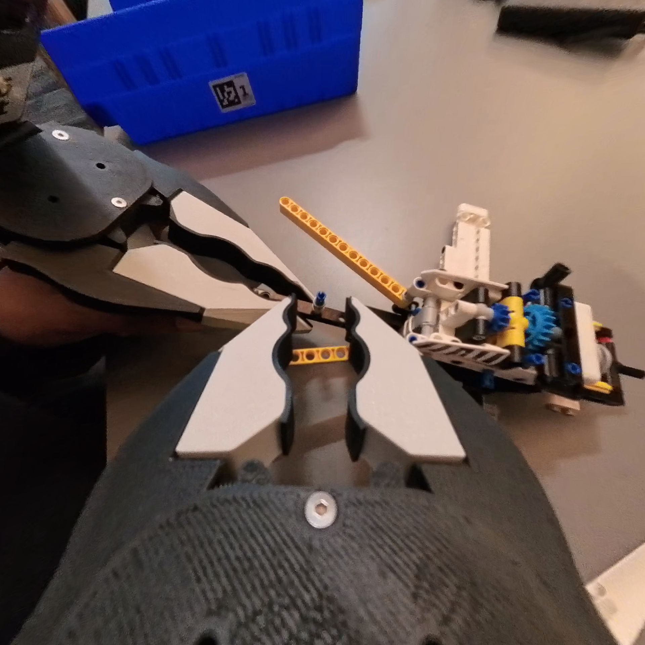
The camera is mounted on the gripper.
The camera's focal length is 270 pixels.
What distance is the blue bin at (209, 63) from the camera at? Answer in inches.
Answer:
Around 10.1 in.
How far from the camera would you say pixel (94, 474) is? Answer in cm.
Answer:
It's roughly 18.0 cm from the lens.
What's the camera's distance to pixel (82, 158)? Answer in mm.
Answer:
Its depth is about 128 mm.
